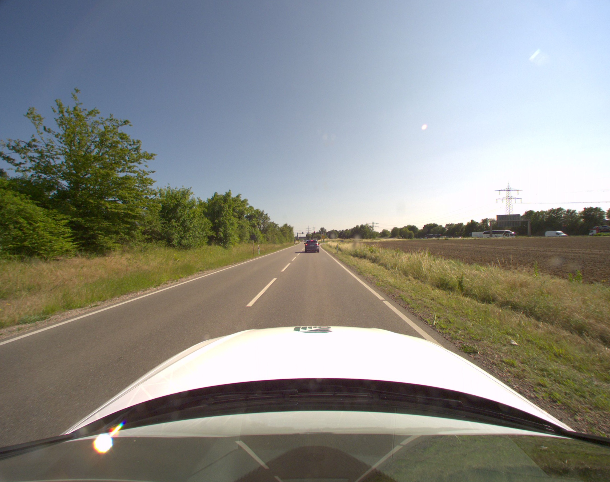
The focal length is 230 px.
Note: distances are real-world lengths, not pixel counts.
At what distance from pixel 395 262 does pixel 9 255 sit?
1529 centimetres

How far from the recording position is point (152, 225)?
1521cm

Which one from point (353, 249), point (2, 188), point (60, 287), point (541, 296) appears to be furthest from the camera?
point (353, 249)

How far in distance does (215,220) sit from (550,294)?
23.5 meters

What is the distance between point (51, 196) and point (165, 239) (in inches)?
264

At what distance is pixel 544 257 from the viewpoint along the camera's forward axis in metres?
16.1

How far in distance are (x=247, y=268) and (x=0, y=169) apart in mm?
11187

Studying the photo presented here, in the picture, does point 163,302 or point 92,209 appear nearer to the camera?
point 163,302

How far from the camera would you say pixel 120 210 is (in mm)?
12505

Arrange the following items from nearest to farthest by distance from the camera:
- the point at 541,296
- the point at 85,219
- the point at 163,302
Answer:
the point at 541,296 → the point at 163,302 → the point at 85,219

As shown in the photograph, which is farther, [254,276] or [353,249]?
[353,249]

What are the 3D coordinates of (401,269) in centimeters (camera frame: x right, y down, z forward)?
(445, 145, 1104)

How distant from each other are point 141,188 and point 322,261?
11600mm

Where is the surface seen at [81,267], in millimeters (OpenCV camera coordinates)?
(-8996, 1096, 9028)

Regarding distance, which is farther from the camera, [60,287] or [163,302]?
[60,287]

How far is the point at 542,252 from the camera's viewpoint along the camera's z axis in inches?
797

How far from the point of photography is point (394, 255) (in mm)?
15504

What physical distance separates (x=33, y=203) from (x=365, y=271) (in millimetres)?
13265

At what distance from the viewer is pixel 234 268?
1261cm

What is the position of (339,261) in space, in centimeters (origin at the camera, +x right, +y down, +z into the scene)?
(215, 151, 1612)

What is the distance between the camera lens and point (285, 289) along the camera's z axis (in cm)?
701

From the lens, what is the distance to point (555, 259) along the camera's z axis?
14656mm

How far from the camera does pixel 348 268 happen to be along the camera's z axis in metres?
11.9
